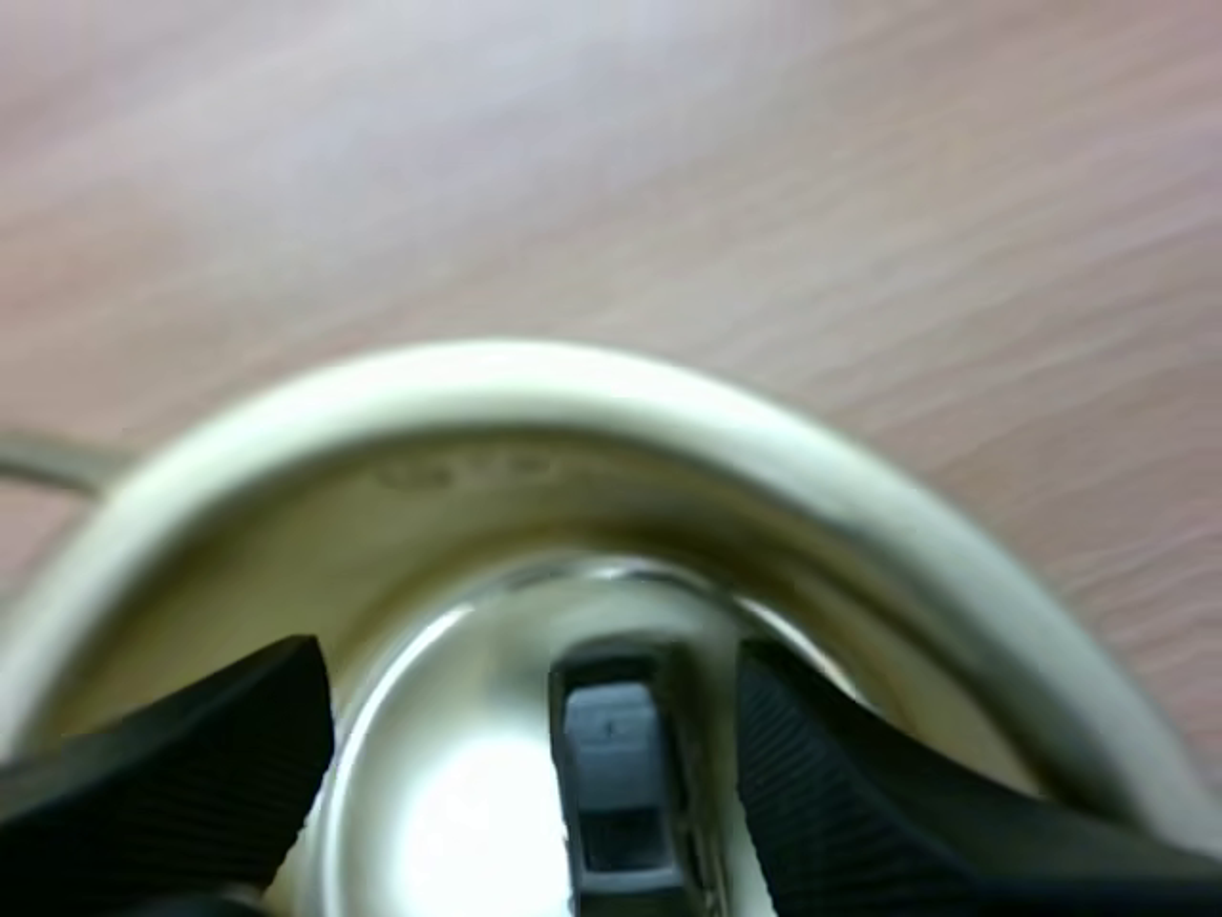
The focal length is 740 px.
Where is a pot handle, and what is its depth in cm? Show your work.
Position in the image: (31, 457)
Edges: (56, 486), (66, 439)
Size in pixels = sqrt((66 - 56)^2 + (486 - 439)^2) = 48 px
Physical size ≈ 1.2 cm
Distance = focal length * physical size / size in pixels = 740 * 1.2 / 48 = 18.5 cm
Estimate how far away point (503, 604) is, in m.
0.151
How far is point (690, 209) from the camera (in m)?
0.161
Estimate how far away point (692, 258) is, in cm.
15.9
